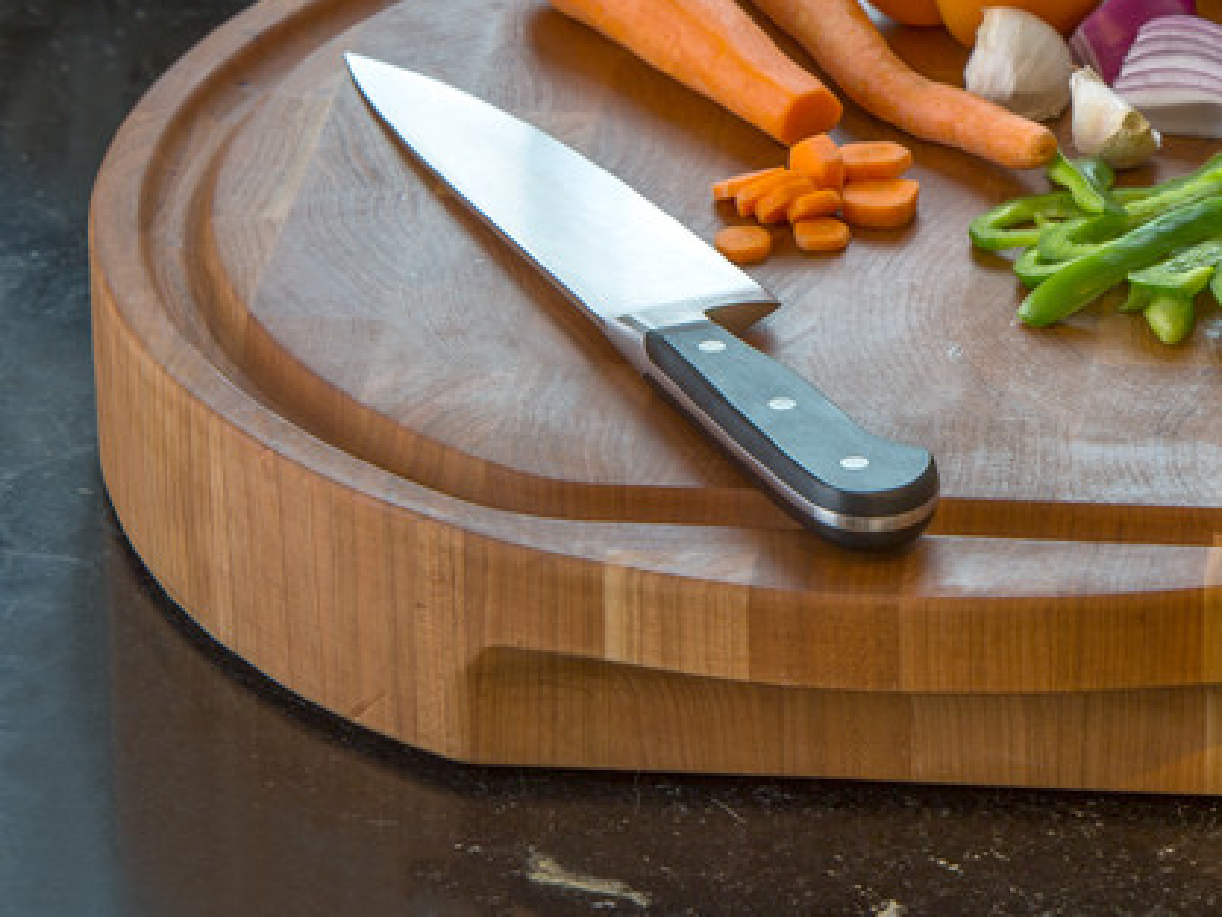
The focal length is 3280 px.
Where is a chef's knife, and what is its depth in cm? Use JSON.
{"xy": [659, 307], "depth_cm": 97.0}
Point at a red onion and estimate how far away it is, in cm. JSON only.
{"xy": [1199, 80], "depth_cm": 105.9}
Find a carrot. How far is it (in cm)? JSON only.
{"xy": [832, 13], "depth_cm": 112.5}
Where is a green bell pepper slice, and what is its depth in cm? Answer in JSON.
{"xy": [1138, 251], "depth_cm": 98.5}
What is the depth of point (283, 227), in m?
1.04
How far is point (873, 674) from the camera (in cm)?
87.9
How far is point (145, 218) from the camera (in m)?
1.05
